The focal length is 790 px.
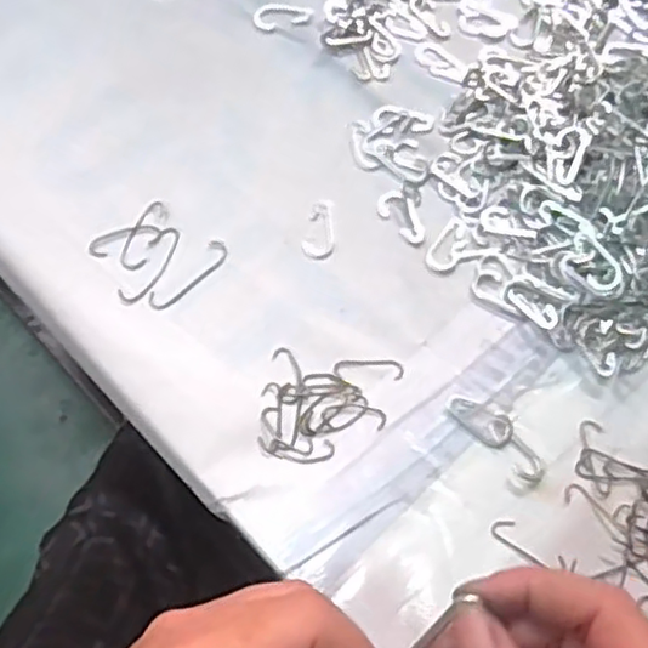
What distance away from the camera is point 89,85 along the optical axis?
1.667ft

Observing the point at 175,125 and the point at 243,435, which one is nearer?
the point at 243,435

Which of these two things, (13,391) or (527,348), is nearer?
(527,348)

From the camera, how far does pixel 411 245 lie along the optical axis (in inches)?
17.91

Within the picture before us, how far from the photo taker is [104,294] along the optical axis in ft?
1.42

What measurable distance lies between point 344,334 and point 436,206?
0.325ft

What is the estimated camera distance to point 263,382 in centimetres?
41.7

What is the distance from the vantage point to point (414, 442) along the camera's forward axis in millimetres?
406

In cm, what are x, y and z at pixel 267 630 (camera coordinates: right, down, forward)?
(-1.6, 8.6, 21.9)

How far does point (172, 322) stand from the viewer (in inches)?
16.89

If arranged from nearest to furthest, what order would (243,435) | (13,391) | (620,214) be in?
(243,435)
(620,214)
(13,391)

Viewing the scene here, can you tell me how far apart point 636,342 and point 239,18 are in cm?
31.9

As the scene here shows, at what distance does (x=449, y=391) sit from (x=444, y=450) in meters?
0.03

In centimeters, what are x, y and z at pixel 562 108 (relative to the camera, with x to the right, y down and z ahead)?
(14.4, -13.1, 48.3)

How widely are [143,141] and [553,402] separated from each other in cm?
28.8

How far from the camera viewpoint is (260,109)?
49.0 cm

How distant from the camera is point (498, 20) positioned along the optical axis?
1.729 feet

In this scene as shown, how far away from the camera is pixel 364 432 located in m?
0.41

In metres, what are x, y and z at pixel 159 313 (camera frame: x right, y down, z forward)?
(-0.091, -0.006, 0.431)

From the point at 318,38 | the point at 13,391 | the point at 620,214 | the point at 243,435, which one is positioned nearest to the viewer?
the point at 243,435

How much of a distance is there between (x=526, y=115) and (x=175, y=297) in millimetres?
239

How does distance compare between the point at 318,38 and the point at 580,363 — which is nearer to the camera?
the point at 580,363

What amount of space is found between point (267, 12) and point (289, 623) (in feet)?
1.36
